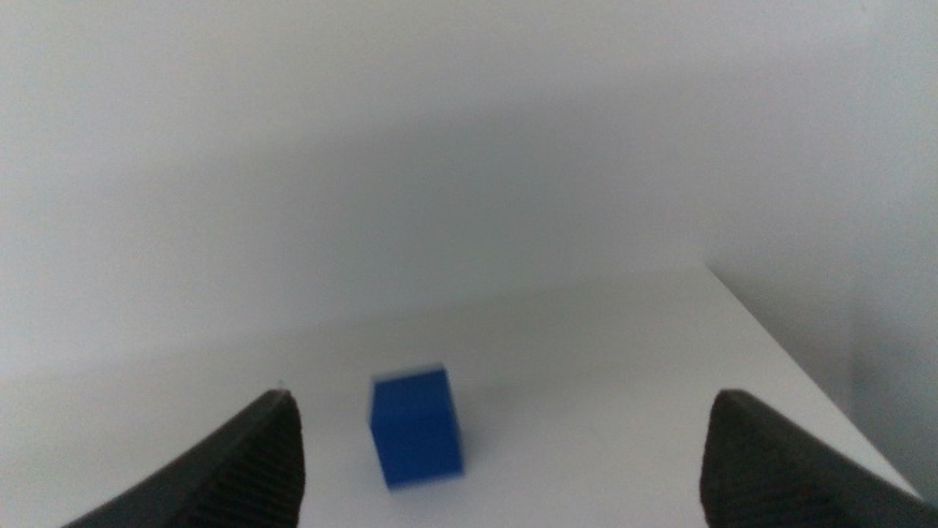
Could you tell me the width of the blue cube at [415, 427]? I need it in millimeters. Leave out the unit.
51

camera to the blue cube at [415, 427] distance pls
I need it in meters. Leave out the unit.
0.400

